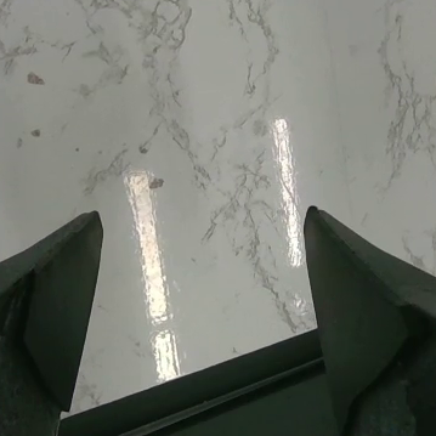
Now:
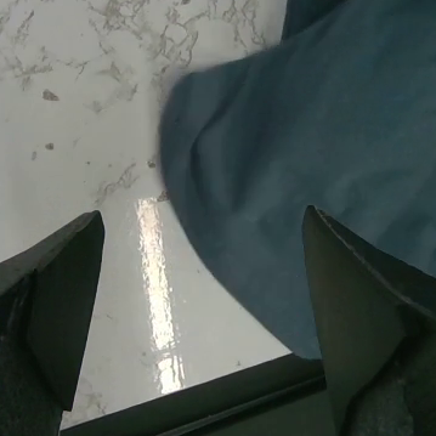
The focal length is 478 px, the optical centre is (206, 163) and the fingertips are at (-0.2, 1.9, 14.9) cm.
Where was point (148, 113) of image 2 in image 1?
[140, 96]
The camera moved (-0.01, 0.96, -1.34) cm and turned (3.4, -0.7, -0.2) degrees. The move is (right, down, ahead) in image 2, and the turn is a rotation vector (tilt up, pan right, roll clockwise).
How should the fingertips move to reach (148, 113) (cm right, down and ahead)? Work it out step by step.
Same point in image 1: (140, 96)
Lens distortion: small
Without the rotation = (140, 96) rotated by (-3.4, 0.7, 0.2) degrees = (147, 125)
Shift in y = 125 − 113 = 12 px
Pixels from centre = 125 − 163 = -38 px
Depth = (focal length × move down − pixels from centre × move ahead) / shift = (478 × 0.96 − (-38) × (-1.34)) / 12 = (458.88 − 50.92) / 12 = 407.96 / 12 = 34.0 cm
Right of the camera = (x − centre x) × depth / focal length = (148 − 206) × 34.0 / 478 = -4.1 cm
Down from the camera = (y − centre y) × depth / focal length = (113 − 163) × 34.0 / 478 = -3.6 cm
From the fingertips = (right, down, depth) − fingertips = (-4.1, -3.6, 34.0) − (-0.2, 1.9, 14.9) = (-3.9, -5.5, 19.1) cm
Between the fingers? no
